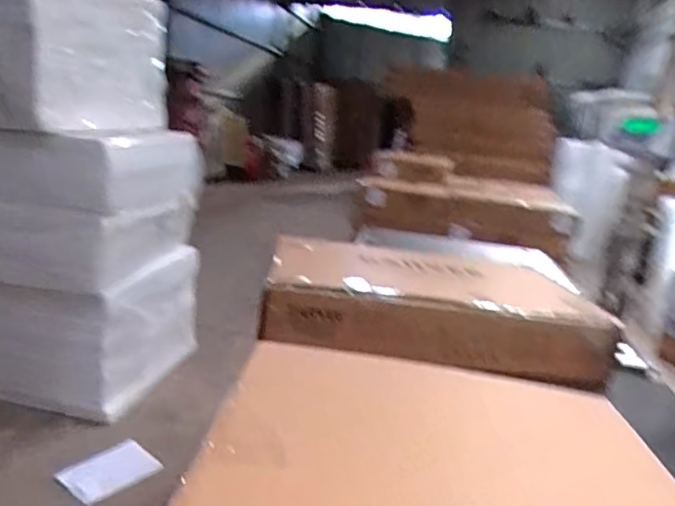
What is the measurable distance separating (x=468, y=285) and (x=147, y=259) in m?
1.507

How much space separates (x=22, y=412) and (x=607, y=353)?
2301mm

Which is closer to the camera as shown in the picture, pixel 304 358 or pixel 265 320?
pixel 304 358

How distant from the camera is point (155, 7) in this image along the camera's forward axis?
2.546 m

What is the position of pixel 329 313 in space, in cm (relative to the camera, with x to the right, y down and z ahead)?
(-1.8, 14.2, 135.2)

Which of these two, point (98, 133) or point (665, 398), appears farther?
point (98, 133)

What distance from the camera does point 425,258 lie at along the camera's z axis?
5.879 feet

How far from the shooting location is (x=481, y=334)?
1347 mm

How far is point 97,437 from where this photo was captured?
219.3 centimetres

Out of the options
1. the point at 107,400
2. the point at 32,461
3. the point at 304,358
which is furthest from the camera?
the point at 107,400

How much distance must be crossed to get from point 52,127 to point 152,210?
542 millimetres

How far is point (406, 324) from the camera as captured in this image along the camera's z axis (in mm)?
1366

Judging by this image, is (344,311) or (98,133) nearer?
(344,311)

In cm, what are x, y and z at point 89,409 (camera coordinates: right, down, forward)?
(-103.2, 65.4, 238.5)

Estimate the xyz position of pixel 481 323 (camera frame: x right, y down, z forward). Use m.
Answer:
(0.342, 0.167, 1.361)

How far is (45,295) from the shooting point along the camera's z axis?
2.227 m

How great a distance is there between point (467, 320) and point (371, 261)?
0.509 meters

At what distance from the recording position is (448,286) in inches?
66.25

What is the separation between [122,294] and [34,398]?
0.617 meters

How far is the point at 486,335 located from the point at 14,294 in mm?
1840

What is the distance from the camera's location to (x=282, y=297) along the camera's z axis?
4.375ft

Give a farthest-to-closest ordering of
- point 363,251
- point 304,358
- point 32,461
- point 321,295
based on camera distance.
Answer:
point 32,461
point 363,251
point 321,295
point 304,358

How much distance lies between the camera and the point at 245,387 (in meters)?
0.882
